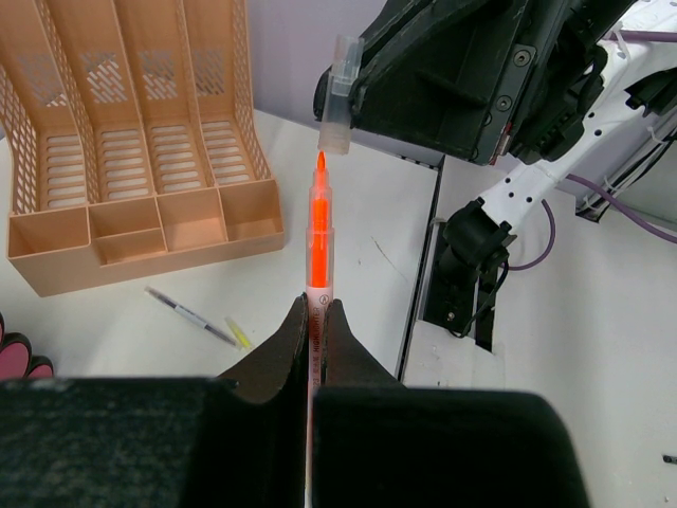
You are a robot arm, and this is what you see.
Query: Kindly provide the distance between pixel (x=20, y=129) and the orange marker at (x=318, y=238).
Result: 0.651 metres.
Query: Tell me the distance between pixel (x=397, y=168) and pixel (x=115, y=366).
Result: 0.565 metres.
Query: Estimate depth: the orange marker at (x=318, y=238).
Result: 0.139 metres.
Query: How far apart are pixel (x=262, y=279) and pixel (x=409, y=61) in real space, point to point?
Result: 0.489 metres.
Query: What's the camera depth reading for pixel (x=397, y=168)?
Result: 0.786 metres.
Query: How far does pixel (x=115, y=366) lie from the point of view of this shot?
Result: 0.488 metres.
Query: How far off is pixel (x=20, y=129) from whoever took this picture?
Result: 0.582 metres.
